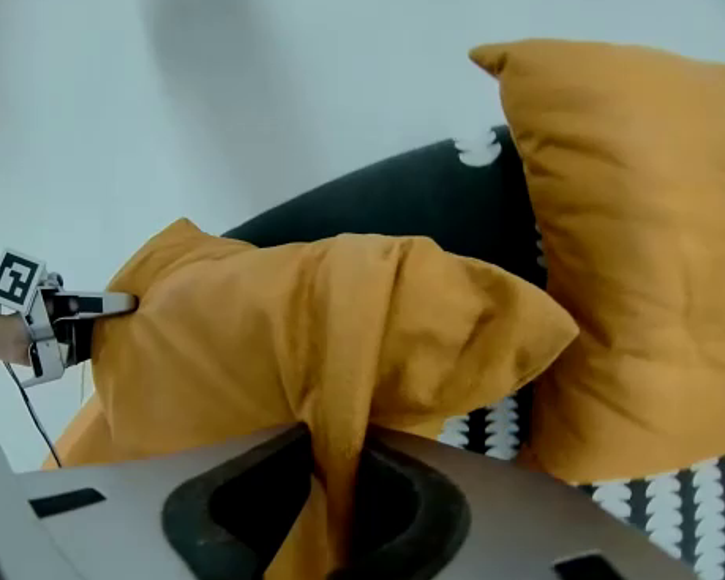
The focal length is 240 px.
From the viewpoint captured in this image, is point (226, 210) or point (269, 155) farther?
point (226, 210)

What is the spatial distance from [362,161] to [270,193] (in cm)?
16.3

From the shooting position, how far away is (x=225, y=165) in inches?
13.69

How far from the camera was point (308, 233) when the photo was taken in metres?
0.33

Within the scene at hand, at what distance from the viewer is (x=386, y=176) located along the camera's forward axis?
28.3cm

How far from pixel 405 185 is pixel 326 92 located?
0.548 feet

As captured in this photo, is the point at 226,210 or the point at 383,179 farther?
the point at 226,210

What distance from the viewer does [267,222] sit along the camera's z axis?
0.36 metres

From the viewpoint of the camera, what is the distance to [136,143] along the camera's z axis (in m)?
0.33

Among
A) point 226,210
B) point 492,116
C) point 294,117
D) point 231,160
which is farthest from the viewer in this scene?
point 226,210

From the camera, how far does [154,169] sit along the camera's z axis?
1.197 ft

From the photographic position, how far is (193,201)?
15.83 inches

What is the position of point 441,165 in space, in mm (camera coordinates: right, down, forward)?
(91, -140, 254)

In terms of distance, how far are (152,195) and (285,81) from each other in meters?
0.41

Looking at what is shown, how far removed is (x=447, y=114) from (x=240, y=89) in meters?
0.29

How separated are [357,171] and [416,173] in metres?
0.08

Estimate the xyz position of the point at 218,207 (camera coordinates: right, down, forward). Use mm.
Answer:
(-274, -165, 402)

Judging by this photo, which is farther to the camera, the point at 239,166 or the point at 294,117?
the point at 239,166

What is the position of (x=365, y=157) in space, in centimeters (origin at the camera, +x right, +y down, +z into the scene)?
(0.8, -18.4, 31.2)

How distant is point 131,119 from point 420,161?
570 millimetres

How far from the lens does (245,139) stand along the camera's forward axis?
31.7 centimetres

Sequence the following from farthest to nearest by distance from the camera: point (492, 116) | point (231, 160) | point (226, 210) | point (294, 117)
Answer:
point (226, 210), point (231, 160), point (294, 117), point (492, 116)

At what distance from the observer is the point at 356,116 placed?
0.28 m
